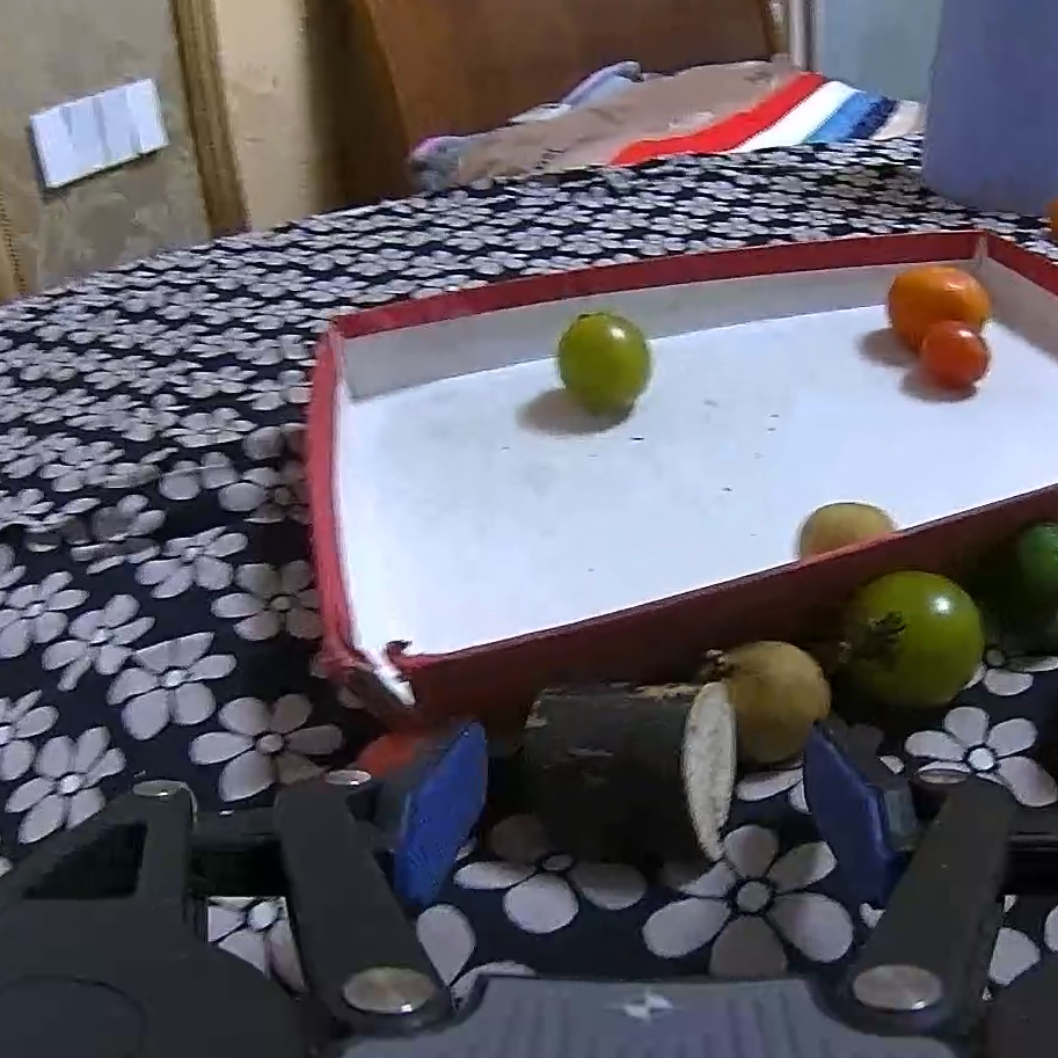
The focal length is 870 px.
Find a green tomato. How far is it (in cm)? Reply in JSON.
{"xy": [914, 626], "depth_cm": 18.5}
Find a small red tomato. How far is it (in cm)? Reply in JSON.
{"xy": [953, 354], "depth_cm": 31.3}
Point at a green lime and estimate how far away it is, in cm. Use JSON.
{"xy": [1049, 589], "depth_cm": 20.5}
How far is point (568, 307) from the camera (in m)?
0.343
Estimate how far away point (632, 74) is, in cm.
160.4
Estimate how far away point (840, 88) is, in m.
1.909
